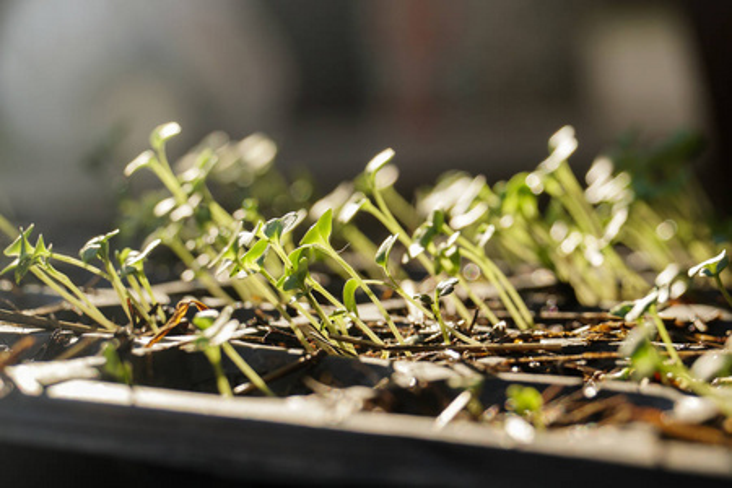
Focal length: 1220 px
> Actual length of the young plant seen at (324,246), please.
Roughly 5.1 centimetres at its longest.
> The green sprout seen at (218,344) or the thin green stem seen at (75,300), which one's closer?
The nearer one is the green sprout.
> How long is the green sprout seen at (218,344) physically?
Looks like 3.3 centimetres.
